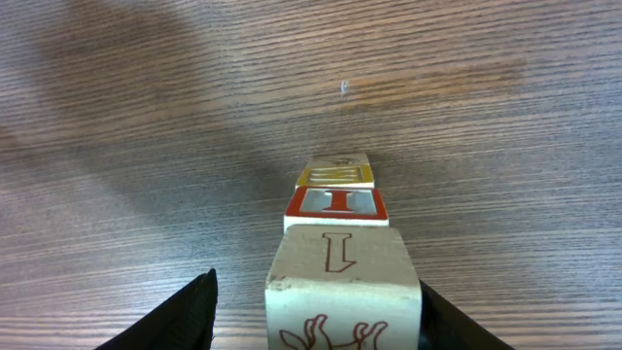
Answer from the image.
Q1. At which pixel can you see a cream top cube, and how far away, in inches?
A1. x=340, y=277, 2.4 inches

Q2. How much farther off is the surface at x=27, y=121 than the surface at x=474, y=100? Report lengths in inches.
A2. 1.3 inches

Q3. what depth is the surface at x=111, y=84 at
Report lengths in inches.
A3. 7.1 inches

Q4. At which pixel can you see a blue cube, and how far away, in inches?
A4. Not in view

